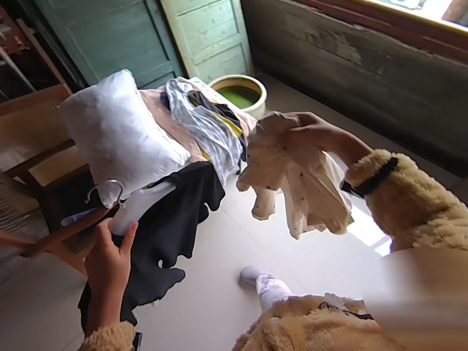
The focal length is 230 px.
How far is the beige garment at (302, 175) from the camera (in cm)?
58.5
